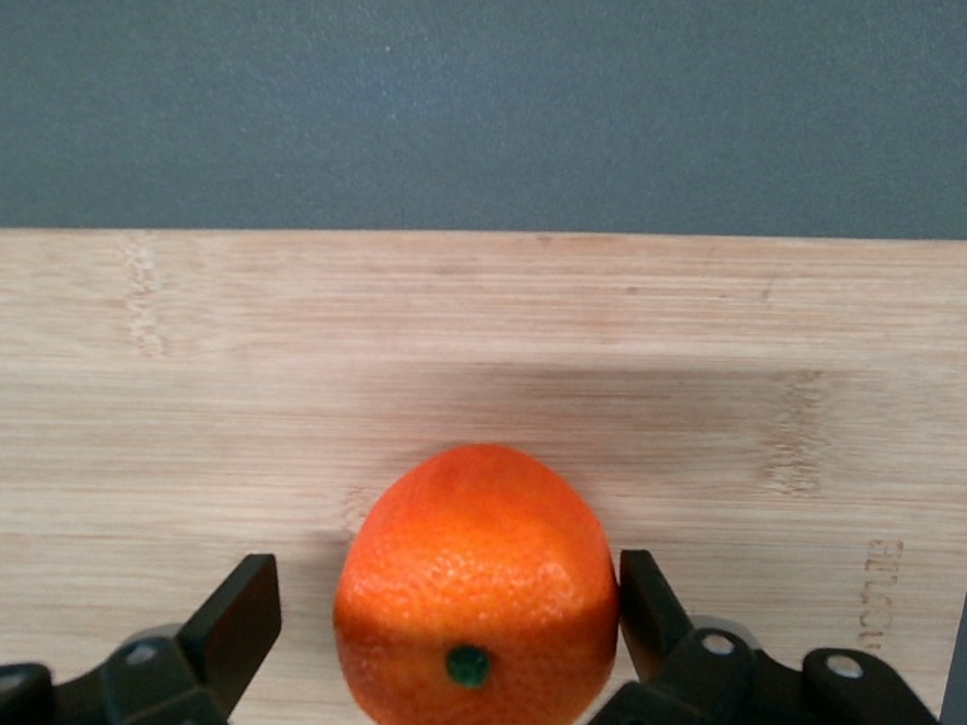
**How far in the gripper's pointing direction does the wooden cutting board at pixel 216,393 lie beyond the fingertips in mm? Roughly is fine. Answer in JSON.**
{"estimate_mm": 8}

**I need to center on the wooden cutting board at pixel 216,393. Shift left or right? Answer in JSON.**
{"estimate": "left"}

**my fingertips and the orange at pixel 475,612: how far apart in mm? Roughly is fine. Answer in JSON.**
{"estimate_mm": 49}

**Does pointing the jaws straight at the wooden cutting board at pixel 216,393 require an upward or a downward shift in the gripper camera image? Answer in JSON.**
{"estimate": "up"}

